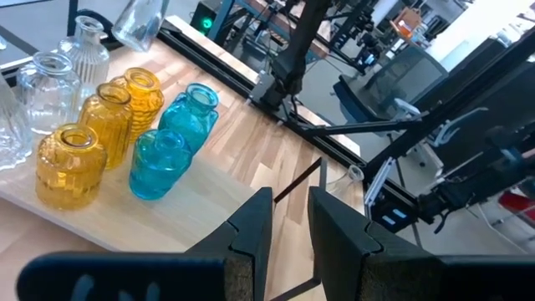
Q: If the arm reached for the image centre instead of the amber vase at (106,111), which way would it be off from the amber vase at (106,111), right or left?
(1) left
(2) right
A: 2
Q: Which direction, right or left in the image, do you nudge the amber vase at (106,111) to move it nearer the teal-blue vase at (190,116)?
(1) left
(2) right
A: 2
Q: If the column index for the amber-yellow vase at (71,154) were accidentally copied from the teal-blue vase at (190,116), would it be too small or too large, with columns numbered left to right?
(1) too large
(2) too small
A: 1
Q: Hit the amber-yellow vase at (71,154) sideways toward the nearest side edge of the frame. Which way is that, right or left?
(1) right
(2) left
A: 2
